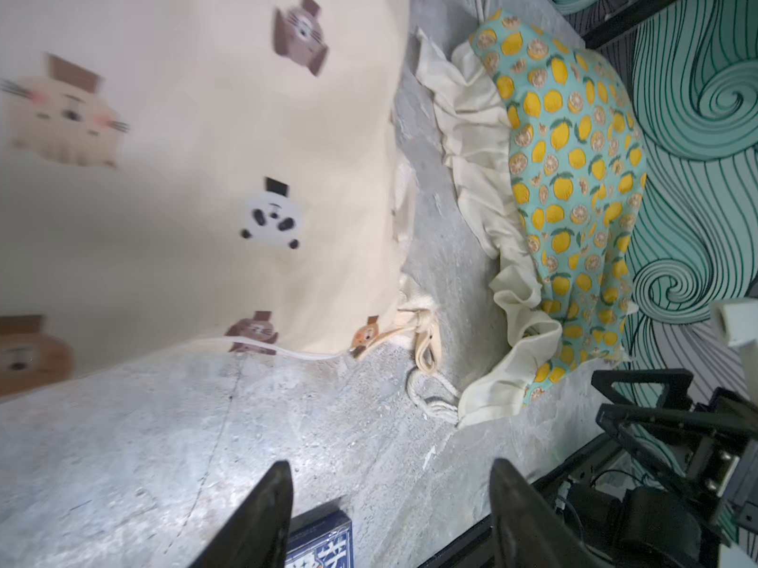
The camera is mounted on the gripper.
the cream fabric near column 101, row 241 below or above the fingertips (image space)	above
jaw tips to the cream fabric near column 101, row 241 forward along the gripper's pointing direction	6.2 centimeters
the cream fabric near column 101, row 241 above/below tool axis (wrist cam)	4.5 centimeters up
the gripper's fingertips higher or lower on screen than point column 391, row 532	higher
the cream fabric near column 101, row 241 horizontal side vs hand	left
